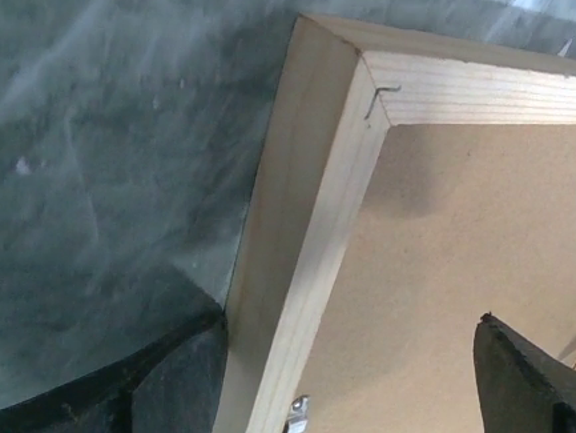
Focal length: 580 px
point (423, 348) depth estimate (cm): 22.2
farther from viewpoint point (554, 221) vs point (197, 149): point (554, 221)
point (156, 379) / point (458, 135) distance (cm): 10.1
